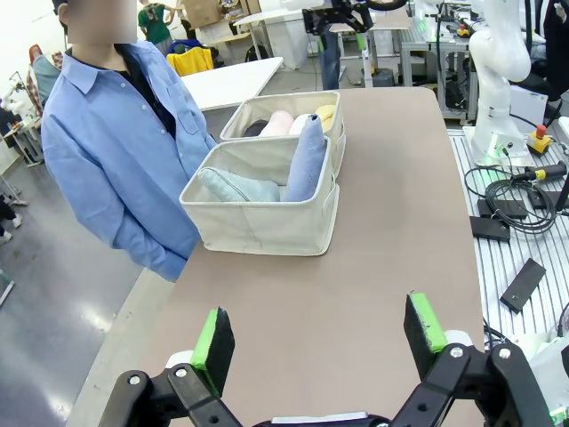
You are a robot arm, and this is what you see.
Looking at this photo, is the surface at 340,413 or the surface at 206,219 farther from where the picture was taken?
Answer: surface at 206,219
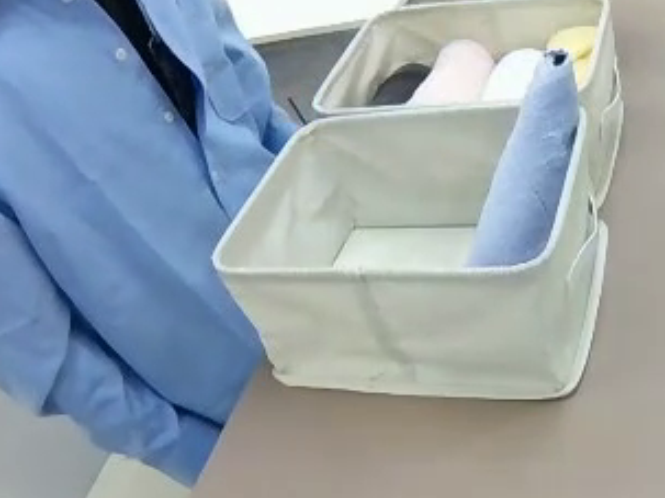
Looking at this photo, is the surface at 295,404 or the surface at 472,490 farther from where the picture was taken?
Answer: surface at 295,404
